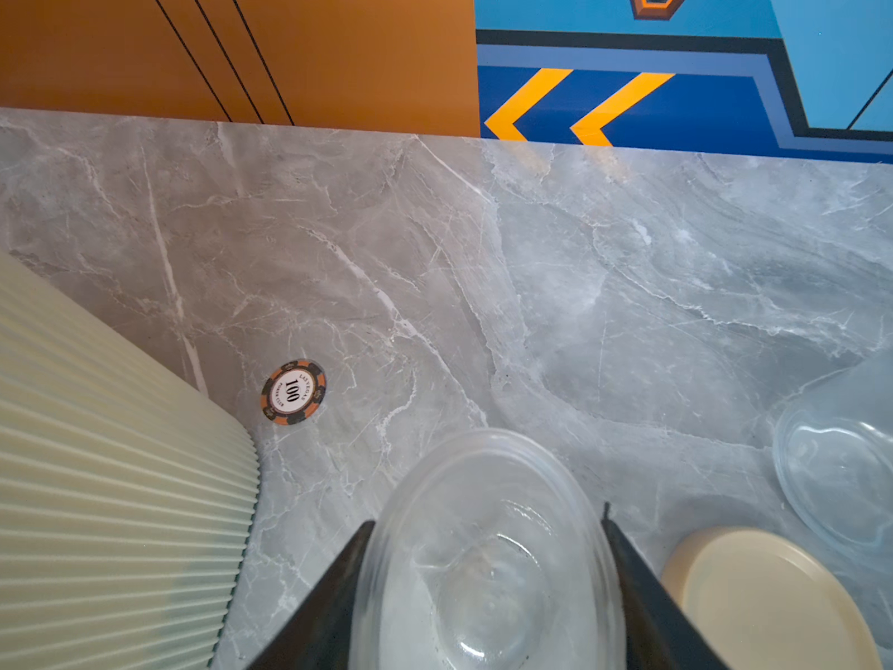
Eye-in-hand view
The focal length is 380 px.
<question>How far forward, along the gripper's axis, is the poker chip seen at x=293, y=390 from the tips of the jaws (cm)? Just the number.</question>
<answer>13.6</answer>
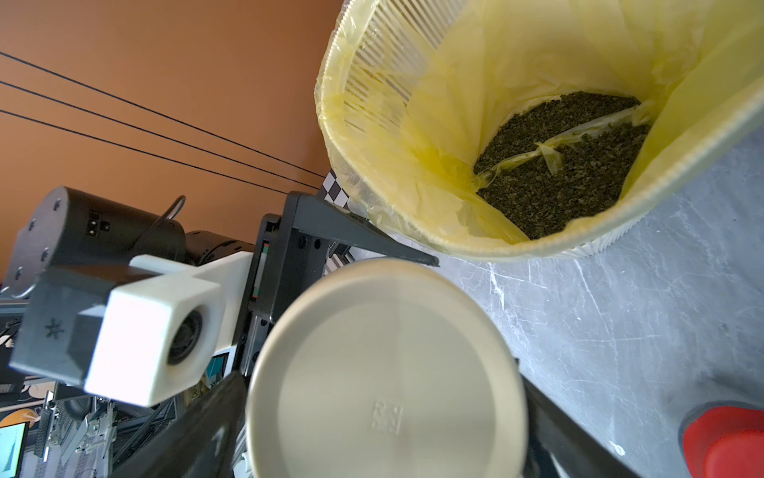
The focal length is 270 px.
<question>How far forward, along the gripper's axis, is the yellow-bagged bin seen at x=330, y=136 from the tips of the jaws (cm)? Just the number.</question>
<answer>15.9</answer>
